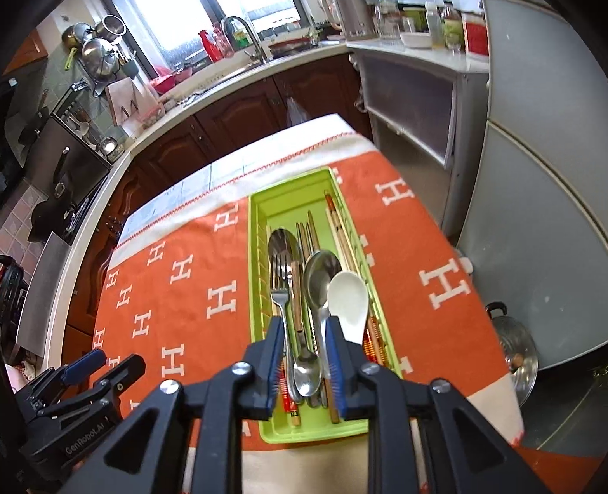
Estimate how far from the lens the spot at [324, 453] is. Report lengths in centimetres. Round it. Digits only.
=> 15
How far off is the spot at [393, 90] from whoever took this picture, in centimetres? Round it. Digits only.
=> 68
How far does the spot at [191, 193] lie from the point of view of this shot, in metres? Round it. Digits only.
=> 0.50
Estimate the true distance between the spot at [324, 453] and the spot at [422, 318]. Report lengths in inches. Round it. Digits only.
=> 6
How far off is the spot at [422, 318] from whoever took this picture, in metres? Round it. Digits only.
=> 0.21
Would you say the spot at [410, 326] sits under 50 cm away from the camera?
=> Yes
